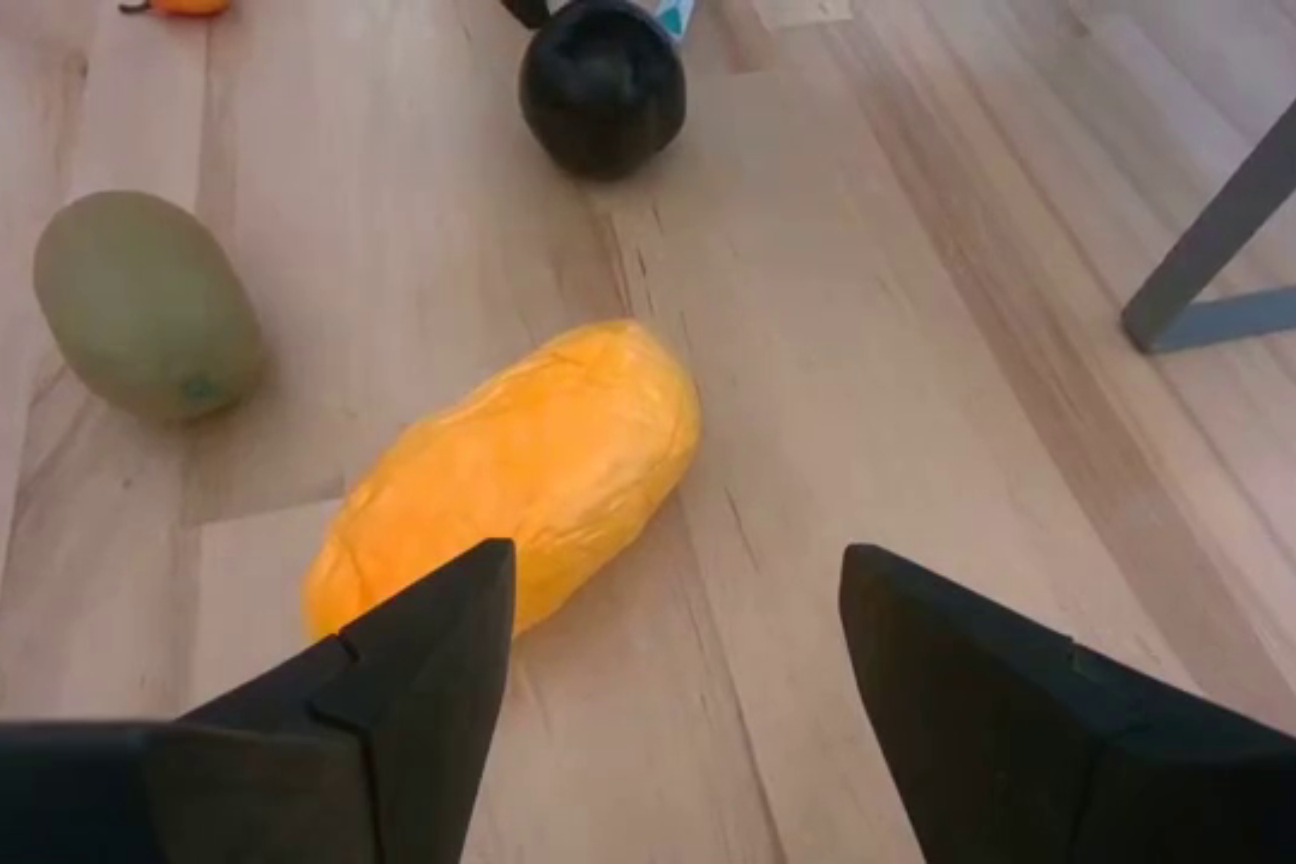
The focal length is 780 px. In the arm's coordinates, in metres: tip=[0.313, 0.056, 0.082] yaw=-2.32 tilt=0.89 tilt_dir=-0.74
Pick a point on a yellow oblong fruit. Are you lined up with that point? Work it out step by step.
Yellow oblong fruit: pixel (548, 464)
Going straight down, the gripper lands at: (669, 709)
Error right in the picture ≈ -0.027 m
Error up in the picture ≈ 0.043 m
Picture right, in the arm's axes = (cos(yaw), sin(yaw)) = (cos(-2.32), sin(-2.32)) = (-0.681, -0.732)
Picture up, in the arm's axes = (-sin(yaw), cos(yaw)) = (0.732, -0.681)
Move = error right × picture right + error up × picture up = -0.027 × (-0.681, -0.732) + 0.043 × (0.732, -0.681) = (0.050, -0.010) m
Goal = tip + move = (0.313, 0.056) + (0.050, -0.010) = (0.363, 0.046) m
Distance to move = √(0.050² + (-0.010)²) = 0.051 m
Lined up (within 0.02 m)? 0.051 ≥ 0.02, so no
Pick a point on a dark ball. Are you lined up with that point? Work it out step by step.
Dark ball: pixel (603, 73)
Going straight down, the gripper lands at: (669, 709)
Error right in the picture ≈ -0.017 m
Error up in the picture ≈ 0.187 m
Picture right, in the arm's axes = (cos(yaw), sin(yaw)) = (cos(-2.32), sin(-2.32)) = (-0.681, -0.732)
Picture up, in the arm's axes = (-sin(yaw), cos(yaw)) = (0.732, -0.681)
Move = error right × picture right + error up × picture up = -0.017 × (-0.681, -0.732) + 0.187 × (0.732, -0.681) = (0.148, -0.115) m
Goal = tip + move = (0.313, 0.056) + (0.148, -0.115) = (0.461, -0.059) m
Distance to move = √(0.148² + (-0.115)²) = 0.187 m
Lined up (within 0.02 m)? 0.187 ≥ 0.02, so no
